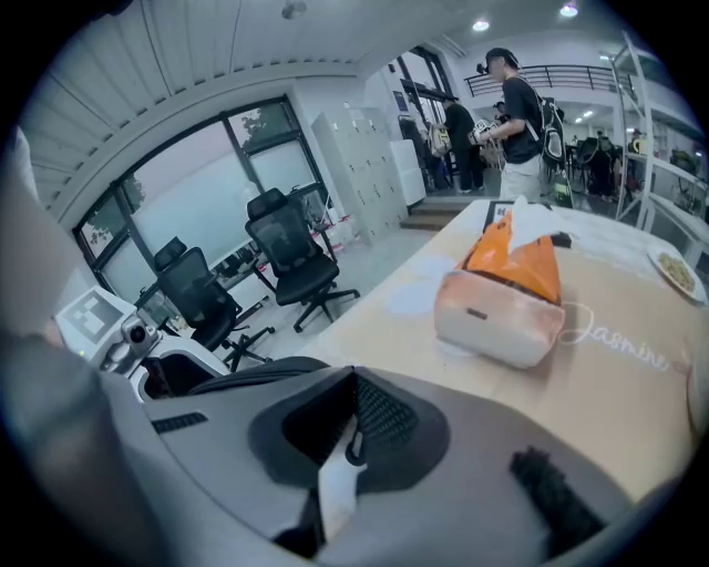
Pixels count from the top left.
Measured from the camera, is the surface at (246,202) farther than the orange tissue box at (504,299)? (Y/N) Y.
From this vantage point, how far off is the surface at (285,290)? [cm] 119.9 cm.
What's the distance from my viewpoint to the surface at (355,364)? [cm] 15.5 cm.
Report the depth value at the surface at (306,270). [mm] 1342 mm.
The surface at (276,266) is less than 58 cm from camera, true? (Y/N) N.
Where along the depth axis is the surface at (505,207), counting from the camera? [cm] 28.7 cm.
